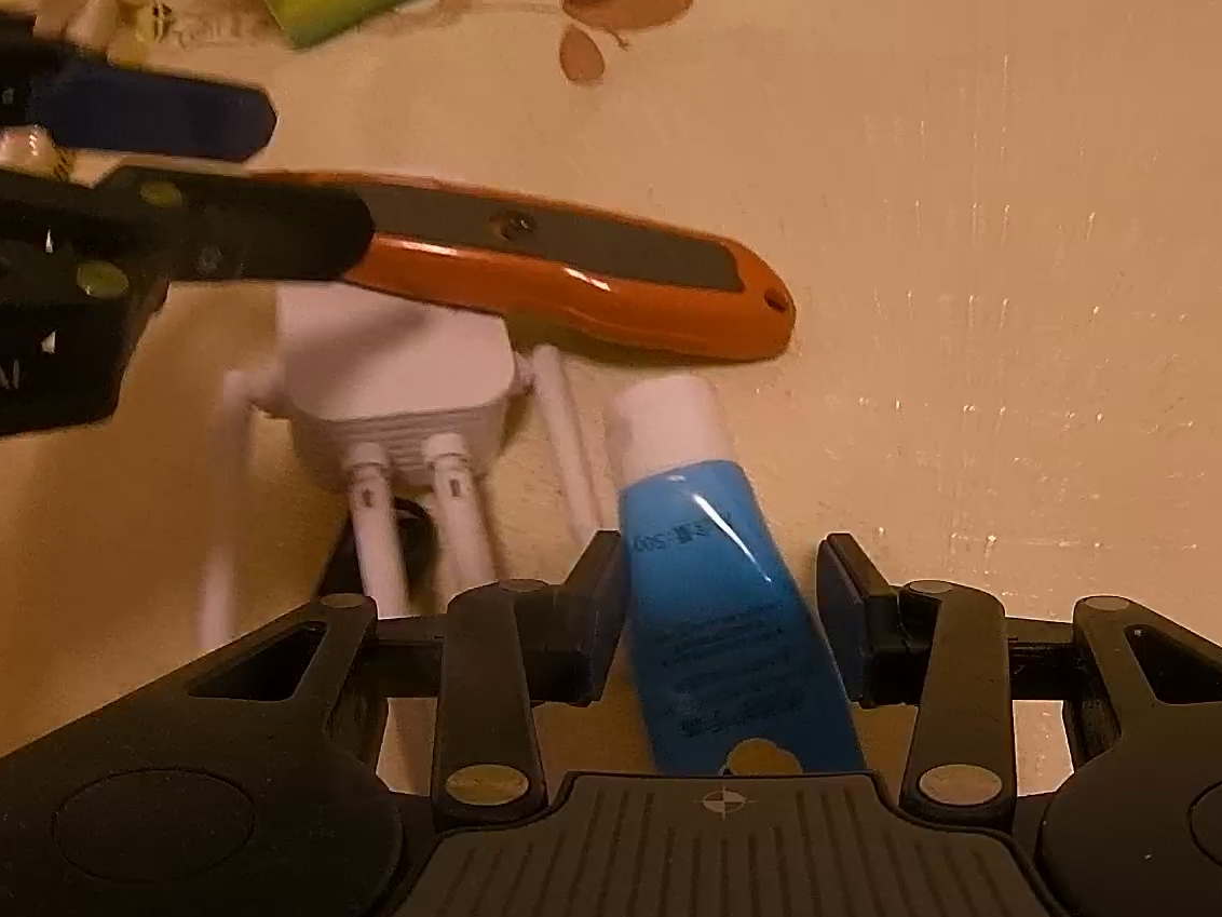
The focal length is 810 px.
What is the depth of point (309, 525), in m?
0.202
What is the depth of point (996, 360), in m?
0.198
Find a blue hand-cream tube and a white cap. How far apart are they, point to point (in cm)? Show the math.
Blue hand-cream tube: at (738, 686), depth ~ 15.2 cm
White cap: at (667, 422), depth ~ 17.3 cm
Gap in the image plane ~ 5.3 cm
Depth gap = 17.3 - 15.2 = 2.1 cm
Distance = sqrt(gap in the image plane**2 + depth gap**2) = sqrt(5.3**2 + 2.1**2) = 5.7 cm
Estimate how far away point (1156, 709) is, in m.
0.063
